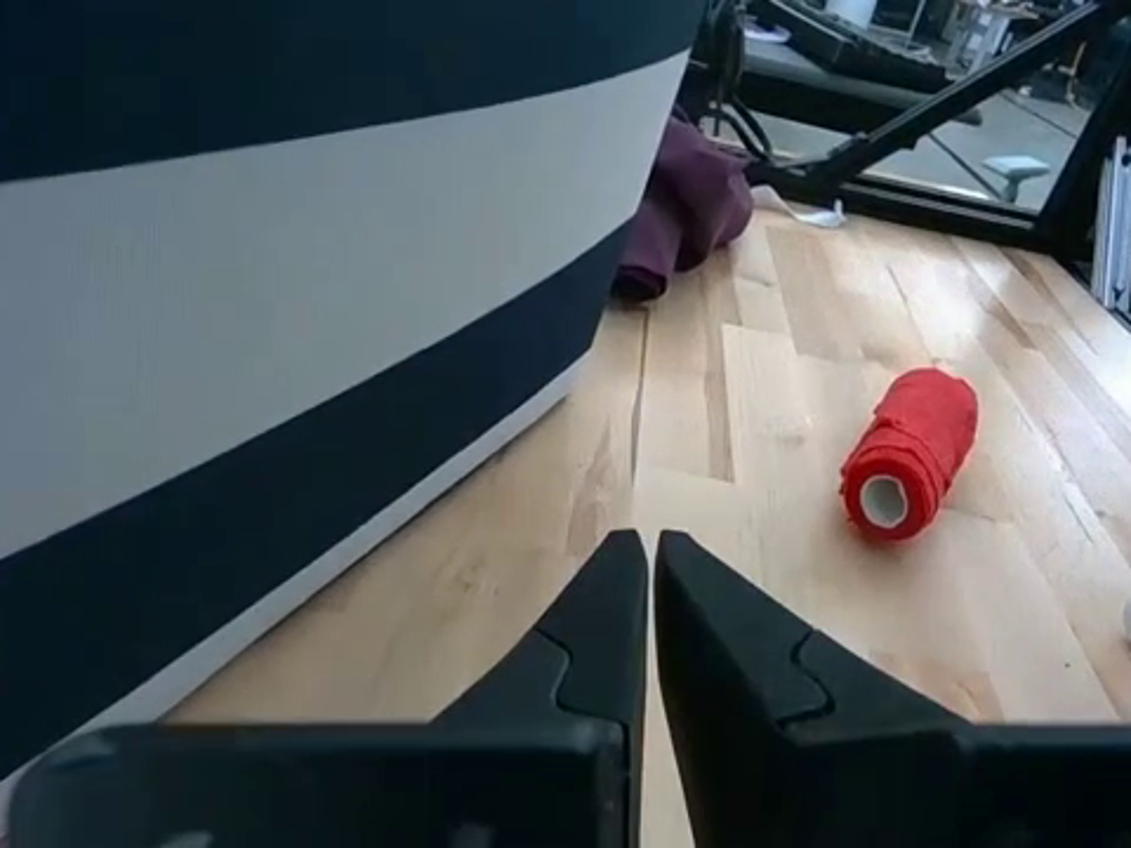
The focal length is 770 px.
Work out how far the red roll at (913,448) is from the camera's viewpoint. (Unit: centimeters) Approx. 30.6 centimeters
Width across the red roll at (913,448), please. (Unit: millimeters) Approx. 43 millimeters
